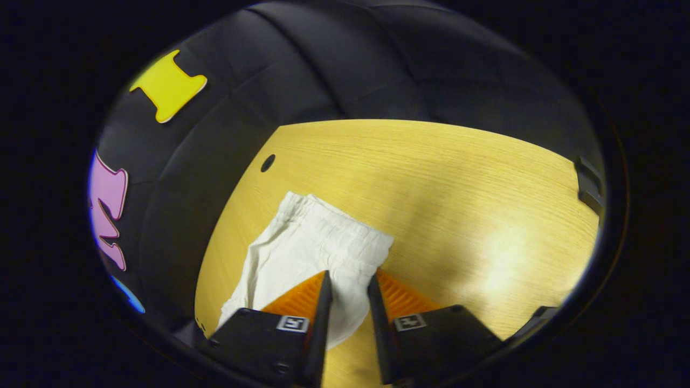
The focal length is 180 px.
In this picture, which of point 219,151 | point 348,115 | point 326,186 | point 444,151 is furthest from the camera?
point 348,115

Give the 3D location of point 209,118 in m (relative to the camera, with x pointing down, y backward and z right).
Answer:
(-0.244, -0.306, -0.364)

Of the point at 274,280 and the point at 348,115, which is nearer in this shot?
the point at 274,280

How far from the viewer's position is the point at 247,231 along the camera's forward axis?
0.275 metres

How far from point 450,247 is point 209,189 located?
0.552 meters

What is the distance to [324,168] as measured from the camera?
23.6 centimetres

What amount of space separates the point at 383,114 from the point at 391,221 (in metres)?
0.497

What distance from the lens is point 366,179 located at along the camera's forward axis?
0.627ft

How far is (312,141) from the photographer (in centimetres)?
29.5

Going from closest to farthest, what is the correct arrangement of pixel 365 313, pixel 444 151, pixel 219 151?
pixel 365 313, pixel 444 151, pixel 219 151

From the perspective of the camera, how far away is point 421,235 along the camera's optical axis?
13.3 cm

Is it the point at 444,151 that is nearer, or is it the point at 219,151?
the point at 444,151

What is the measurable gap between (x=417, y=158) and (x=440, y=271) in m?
0.127

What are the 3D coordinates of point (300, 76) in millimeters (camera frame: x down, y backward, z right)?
(-437, -406, -143)

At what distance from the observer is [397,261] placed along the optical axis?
0.133 meters

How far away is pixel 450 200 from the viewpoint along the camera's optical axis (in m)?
0.133

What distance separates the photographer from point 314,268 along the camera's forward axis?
155 mm

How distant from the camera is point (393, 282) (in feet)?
0.341

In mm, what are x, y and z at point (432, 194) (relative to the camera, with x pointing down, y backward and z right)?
(-4, -144, 78)

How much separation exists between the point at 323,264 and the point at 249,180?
13.46 inches

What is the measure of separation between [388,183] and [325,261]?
0.108m

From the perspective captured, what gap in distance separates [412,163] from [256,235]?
25.7cm

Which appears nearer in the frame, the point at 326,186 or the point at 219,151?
the point at 326,186
